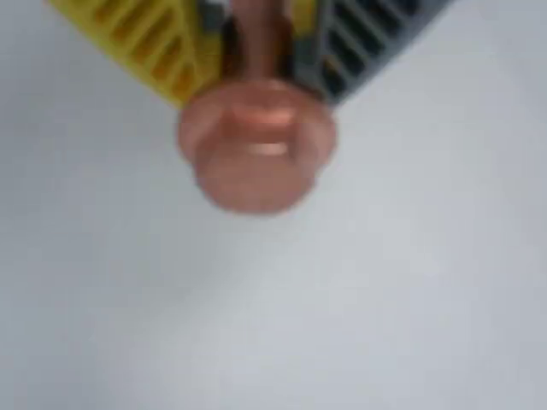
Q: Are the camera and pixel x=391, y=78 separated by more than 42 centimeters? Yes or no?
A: No.
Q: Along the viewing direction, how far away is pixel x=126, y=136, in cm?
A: It's about 16.1 centimeters away.
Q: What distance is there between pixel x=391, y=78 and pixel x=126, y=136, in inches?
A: Somewhere around 5.0 inches.
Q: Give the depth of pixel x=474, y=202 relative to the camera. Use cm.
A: Close to 22.0 centimeters.
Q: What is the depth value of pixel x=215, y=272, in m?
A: Depth: 0.183 meters.
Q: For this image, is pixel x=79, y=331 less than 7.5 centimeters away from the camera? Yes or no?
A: No.
